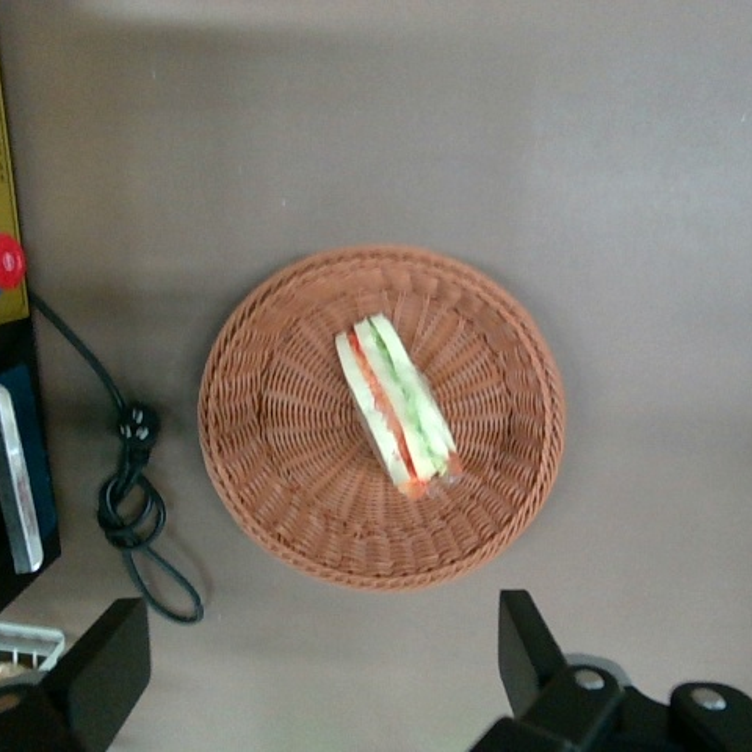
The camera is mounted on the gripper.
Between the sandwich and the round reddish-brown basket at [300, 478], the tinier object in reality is the sandwich.
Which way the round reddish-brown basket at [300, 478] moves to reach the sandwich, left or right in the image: right.
